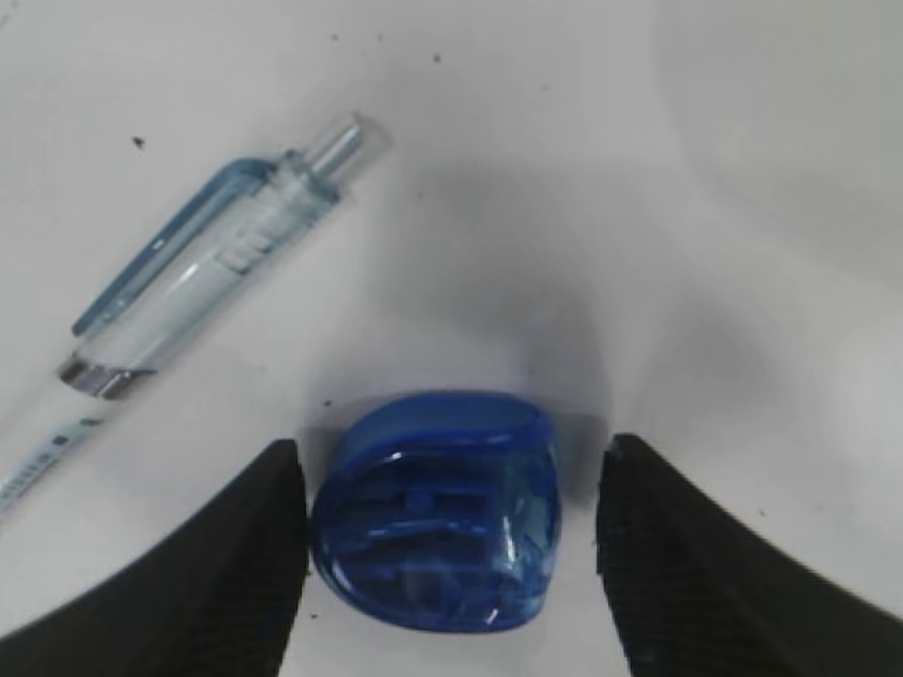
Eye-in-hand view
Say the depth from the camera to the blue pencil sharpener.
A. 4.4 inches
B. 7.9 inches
A. 4.4 inches
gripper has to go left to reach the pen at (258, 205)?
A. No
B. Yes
B. Yes
